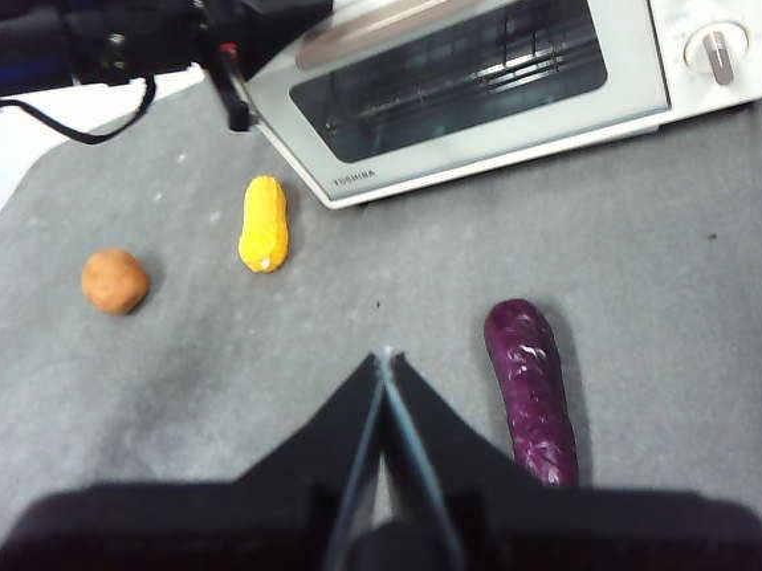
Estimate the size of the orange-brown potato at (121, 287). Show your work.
Real span ≈ 7.3 cm
Edge pixels: (90, 256), (139, 305)
Apparent span = √((139 − 90)² + (305 − 256)²) = 69 px
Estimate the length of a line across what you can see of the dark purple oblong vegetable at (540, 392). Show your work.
Real span ≈ 3.5 cm
Edge pixels: (504, 402), (563, 387)
Apparent span = √((563 − 504)² + (402 − 387)²) = 61 px
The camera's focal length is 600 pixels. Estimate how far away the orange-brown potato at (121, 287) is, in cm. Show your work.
Depth = focal length × real span ÷ apparent span = 600 × 7.3 ÷ 69 = 63.5 cm
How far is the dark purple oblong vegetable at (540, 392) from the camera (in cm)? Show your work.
Depth = focal length × real span ÷ apparent span = 600 × 3.5 ÷ 61 = 34.4 cm
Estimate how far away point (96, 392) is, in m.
0.587
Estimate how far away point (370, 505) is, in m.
0.113
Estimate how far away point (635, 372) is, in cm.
35.8
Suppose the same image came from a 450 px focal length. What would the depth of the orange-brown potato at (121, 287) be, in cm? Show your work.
Depth = focal length × real span ÷ apparent span = 450 × 7.3 ÷ 69 = 47.6 cm
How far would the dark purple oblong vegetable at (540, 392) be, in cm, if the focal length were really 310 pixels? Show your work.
Depth = focal length × real span ÷ apparent span = 310 × 3.5 ÷ 61 = 17.8 cm
